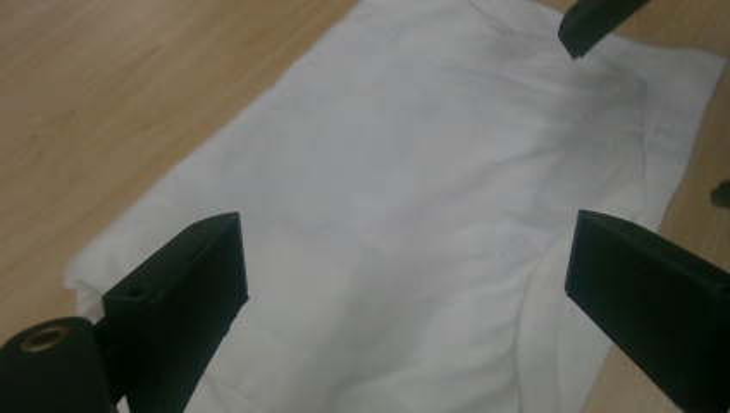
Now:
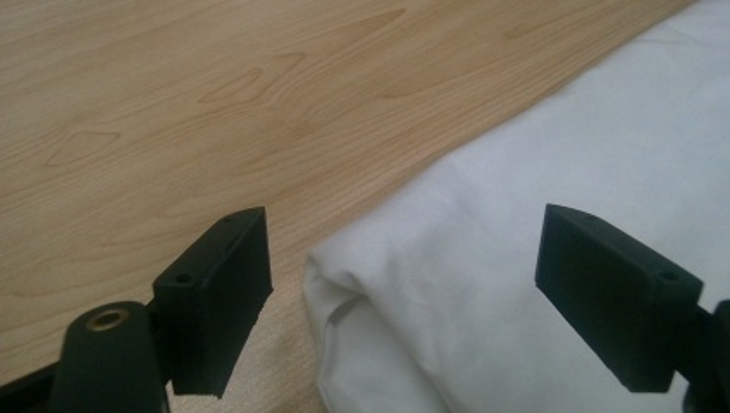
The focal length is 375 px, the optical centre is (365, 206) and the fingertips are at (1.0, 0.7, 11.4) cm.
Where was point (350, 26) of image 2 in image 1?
[113, 74]
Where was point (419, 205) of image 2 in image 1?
[145, 215]
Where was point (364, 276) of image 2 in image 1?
[92, 282]
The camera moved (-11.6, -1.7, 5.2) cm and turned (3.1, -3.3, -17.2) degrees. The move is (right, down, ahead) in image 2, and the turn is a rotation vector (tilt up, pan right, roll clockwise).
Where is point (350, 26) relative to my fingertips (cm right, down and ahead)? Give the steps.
Match in image 1: (113, 74)
Lens distortion: small
Without the rotation = (113, 74) rotated by (-3.1, 3.3, 17.2) degrees = (192, 39)
Parallax in x = 192 - 350 = -158 px
Pixels from centre = 192 - 365 = -173 px
Depth = (focal length * move right - pixels from centre * move ahead) / parallax = (375 * (-11.6) - (-173) * 5.2) / (-158) = (-4350 - (-899.6)) / (-158) = -3450.4 / (-158) = 21.8 cm
Right of the camera = (x - centre x) * depth / focal length = (350 - 365) * 21.8 / 375 = -0.9 cm
Down from the camera = (y - centre y) * depth / focal length = (26 - 206) * 21.8 / 375 = -10.5 cm
From the fingertips = (right, down, depth) - fingertips = (-0.9, -10.5, 21.8) - (1.0, 0.7, 11.4) = (-1.9, -11.2, 10.4) cm
Would closing now pinch that exact spot? no
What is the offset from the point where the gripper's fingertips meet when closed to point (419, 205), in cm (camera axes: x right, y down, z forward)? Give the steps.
Match in image 1: (145, 215)
Lens distortion: small
Without the rotation = (145, 215) rotated by (-3.1, 3.3, 17.2) degrees = (177, 174)
Parallax in x = 177 - 419 = -242 px
Pixels from centre = 177 - 365 = -188 px
Depth = (focal length * move right - pixels from centre * move ahead) / parallax = (375 * (-11.6) - (-188) * 5.2) / (-242) = (-4350 - (-977.6)) / (-242) = -3372.4 / (-242) = 13.9 cm
Right of the camera = (x - centre x) * depth / focal length = (419 - 365) * 13.9 / 375 = 2.0 cm
Down from the camera = (y - centre y) * depth / focal length = (205 - 206) * 13.9 / 375 = 0.0 cm
From the fingertips = (right, down, depth) - fingertips = (2.0, 0.0, 13.9) - (1.0, 0.7, 11.4) = (1.0, -0.7, 2.5) cm
Would closing now pinch that exact spot? no
